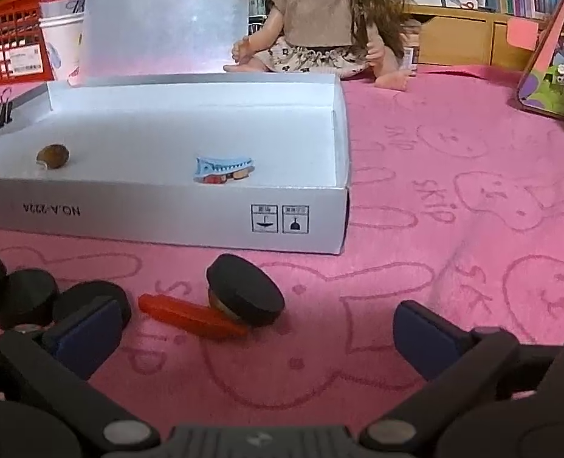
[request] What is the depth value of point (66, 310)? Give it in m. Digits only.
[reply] 0.170
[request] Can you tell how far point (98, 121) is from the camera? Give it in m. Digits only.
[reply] 0.386
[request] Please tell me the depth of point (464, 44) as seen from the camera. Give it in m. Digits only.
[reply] 0.567
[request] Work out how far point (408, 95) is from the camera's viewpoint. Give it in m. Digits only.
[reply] 0.476
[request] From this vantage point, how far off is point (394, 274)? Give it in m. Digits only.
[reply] 0.208
